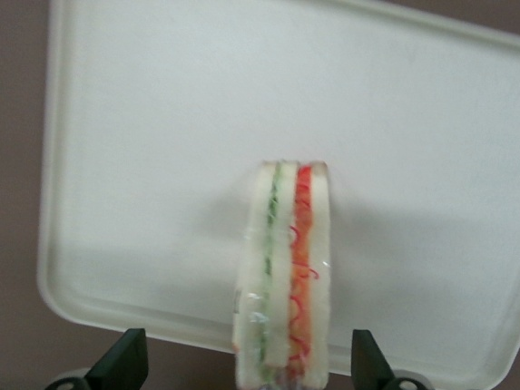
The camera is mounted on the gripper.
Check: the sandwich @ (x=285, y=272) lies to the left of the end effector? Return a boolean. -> false
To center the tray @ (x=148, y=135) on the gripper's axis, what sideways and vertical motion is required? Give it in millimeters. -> left 80 / up 98
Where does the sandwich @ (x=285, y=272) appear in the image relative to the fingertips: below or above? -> above
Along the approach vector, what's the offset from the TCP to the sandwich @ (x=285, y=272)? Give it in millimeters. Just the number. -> 59
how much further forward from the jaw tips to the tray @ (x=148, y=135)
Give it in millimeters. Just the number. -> 104
